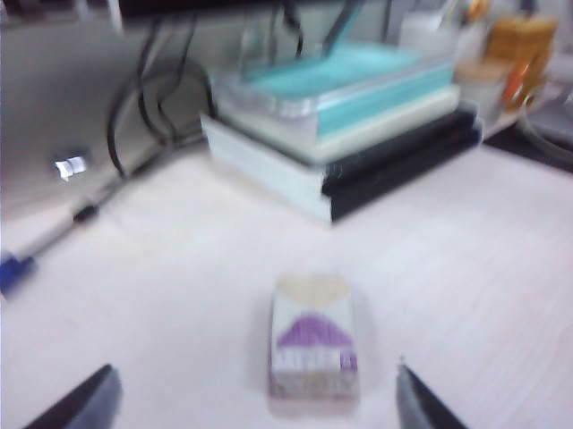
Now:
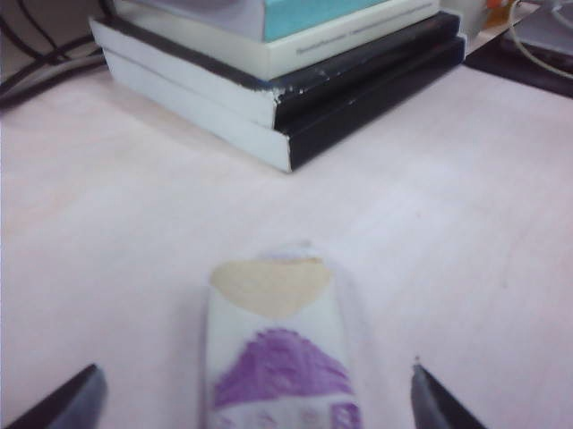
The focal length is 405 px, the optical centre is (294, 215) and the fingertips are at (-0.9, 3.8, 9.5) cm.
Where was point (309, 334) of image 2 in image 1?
[331, 316]
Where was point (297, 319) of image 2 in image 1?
[326, 308]
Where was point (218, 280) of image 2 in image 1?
[281, 285]
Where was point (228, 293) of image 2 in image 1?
[286, 291]
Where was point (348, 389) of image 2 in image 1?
[351, 346]
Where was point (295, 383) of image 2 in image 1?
[321, 339]
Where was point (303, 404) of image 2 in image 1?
[325, 349]
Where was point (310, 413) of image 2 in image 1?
[328, 354]
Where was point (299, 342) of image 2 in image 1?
[325, 320]
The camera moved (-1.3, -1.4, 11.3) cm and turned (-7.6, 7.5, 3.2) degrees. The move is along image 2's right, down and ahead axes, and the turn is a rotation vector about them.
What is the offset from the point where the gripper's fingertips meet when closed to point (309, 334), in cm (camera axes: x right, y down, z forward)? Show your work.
In image 1: (331, 316)
Lens distortion: small
Without the rotation = (331, 316) rotated by (7.6, -7.5, -3.2) degrees = (282, 259)
Shift in y = 259 - 334 = -75 px
Pixels from centre = 259 - 215 = 44 px
Depth = (focal length * move down - pixels from centre * move ahead) / shift = (405 * (-1.4) - 44 * 11.3) / (-75) = (-567 - 497.2) / (-75) = -1064.2 / (-75) = 14.2 cm
Right of the camera = (x - centre x) * depth / focal length = (309 - 294) * 14.2 / 405 = 0.5 cm
Down from the camera = (y - centre y) * depth / focal length = (334 - 215) * 14.2 / 405 = 4.2 cm
Offset = (right, down, depth) - fingertips = (0.5, 4.2, 14.2) - (-0.9, 3.8, 9.5) = (1.4, 0.4, 4.7) cm
Between the fingers? no
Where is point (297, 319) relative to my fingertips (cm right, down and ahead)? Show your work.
In image 1: (326, 308)
Lens distortion: small
Without the rotation = (326, 308) rotated by (7.6, -7.5, -3.2) degrees = (276, 252)
Shift in y = 252 - 319 = -67 px
Pixels from centre = 252 - 215 = 37 px
Depth = (focal length * move down - pixels from centre * move ahead) / shift = (405 * (-1.4) - 37 * 11.3) / (-67) = (-567 - 418.1) / (-67) = -985.1 / (-67) = 14.7 cm
Right of the camera = (x - centre x) * depth / focal length = (297 - 294) * 14.7 / 405 = 0.1 cm
Down from the camera = (y - centre y) * depth / focal length = (319 - 215) * 14.7 / 405 = 3.8 cm
Offset = (right, down, depth) - fingertips = (0.1, 3.8, 14.7) - (-0.9, 3.8, 9.5) = (1.0, 0.0, 5.2) cm
Between the fingers? no
